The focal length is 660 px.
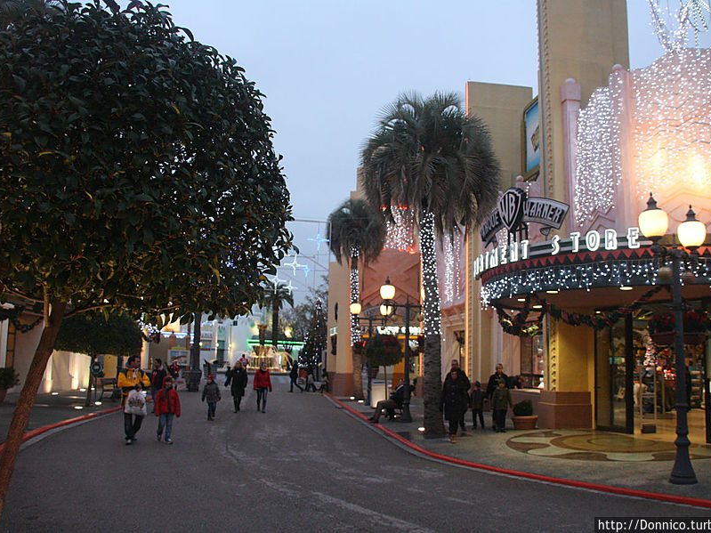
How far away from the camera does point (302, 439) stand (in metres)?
17.2

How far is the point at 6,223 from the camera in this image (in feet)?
16.5

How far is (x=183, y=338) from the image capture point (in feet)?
246

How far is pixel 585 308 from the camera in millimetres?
19697

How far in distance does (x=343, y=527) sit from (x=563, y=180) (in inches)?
574

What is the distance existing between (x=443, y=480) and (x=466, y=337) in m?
17.7

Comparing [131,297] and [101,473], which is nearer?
[131,297]

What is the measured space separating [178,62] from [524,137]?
75.1 ft

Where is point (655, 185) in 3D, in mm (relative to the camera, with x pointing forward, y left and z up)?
(17026, -7728, 2087)

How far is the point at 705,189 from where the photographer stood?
52.8 feet

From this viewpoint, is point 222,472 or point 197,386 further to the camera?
point 197,386

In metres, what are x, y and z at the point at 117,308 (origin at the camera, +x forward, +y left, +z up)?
(6.95, 2.51, -0.44)

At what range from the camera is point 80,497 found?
9.10 m

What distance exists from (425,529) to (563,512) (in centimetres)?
227

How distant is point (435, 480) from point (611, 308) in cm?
1052

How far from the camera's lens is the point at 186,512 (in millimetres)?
8419

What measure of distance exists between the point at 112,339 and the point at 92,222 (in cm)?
1996

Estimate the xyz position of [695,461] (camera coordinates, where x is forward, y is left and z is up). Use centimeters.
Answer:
(1286, -662, -379)

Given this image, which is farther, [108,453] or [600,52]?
[600,52]

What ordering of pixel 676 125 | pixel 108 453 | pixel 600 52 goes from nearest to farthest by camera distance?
pixel 108 453 < pixel 676 125 < pixel 600 52

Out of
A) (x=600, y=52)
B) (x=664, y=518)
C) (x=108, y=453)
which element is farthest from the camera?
(x=600, y=52)

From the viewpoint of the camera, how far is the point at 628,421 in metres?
18.0

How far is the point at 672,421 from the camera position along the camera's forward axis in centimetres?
1884
